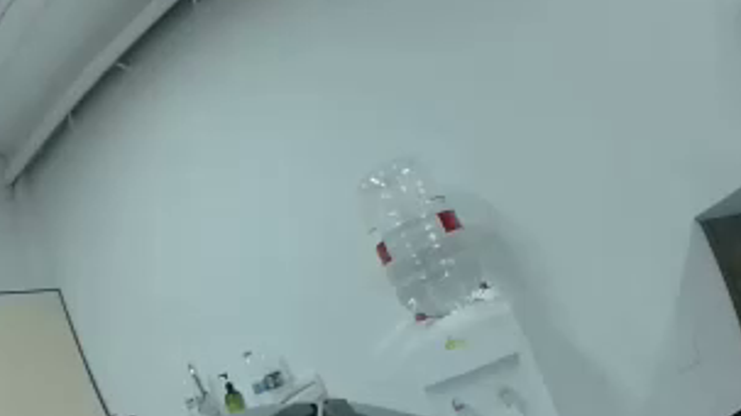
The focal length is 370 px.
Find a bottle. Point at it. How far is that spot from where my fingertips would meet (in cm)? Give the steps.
Where the fingertips would meet: at (298, 389), depth ≈ 10.7 cm
Bottle: at (424, 250), depth ≈ 92.8 cm
Forward = object depth - fingertip depth = 92.8 - 10.7 = 82.1 cm
Right of the fingertips ≈ 27.3 cm
Down from the fingertips ≈ 3.6 cm
Distance = √(forward² + right² + down²) = √(82.1² + 27.3² + 3.6²) = 86.6 cm
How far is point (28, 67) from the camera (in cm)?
181.2
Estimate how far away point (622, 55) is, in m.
0.966
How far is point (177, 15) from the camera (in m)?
1.857
